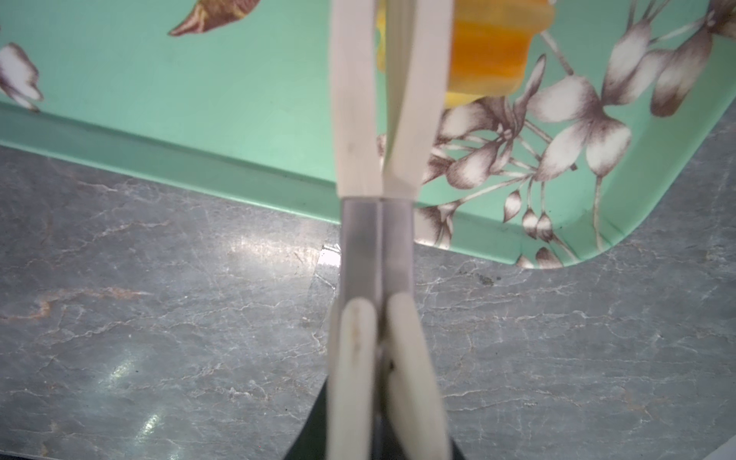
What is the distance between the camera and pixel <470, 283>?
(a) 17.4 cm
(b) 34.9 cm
a

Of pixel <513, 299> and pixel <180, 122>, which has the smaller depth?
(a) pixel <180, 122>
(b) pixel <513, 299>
a

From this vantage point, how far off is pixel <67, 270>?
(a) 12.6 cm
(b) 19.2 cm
b

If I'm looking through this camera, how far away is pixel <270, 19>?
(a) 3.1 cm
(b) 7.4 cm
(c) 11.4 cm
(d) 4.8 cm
c

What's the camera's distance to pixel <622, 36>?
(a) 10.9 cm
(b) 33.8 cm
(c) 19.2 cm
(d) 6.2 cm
a

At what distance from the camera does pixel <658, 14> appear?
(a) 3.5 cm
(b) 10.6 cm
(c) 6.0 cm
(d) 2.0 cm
b

